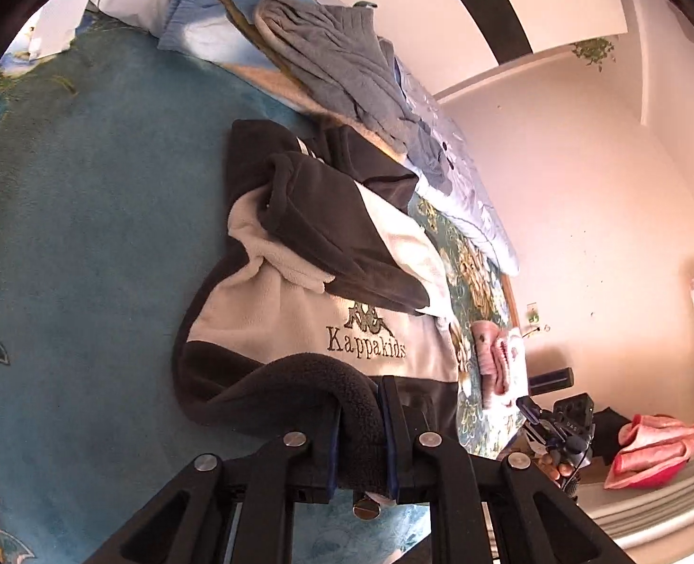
Question: How much distance separates the camera from the spot at pixel [356, 173]? No need to be exact.
Answer: Roughly 37 cm

Question: Figure out whether the spot at pixel [435, 88] or the spot at pixel [423, 105] is nearer the camera.
Answer: The spot at pixel [423, 105]

Question: What's the camera's distance to the spot at pixel [391, 212]? No need to be exact.
Answer: Roughly 39 cm

Question: Tell me the distance between the camera and the spot at pixel [125, 285]. No need to be exact.
Answer: Roughly 16 cm

Question: Checking: how far is the spot at pixel [478, 473] from my camera right now? No need to be exact.
Answer: Roughly 6 cm

Question: Distance of the spot at pixel [240, 253] from camera < 10 cm?
Answer: No

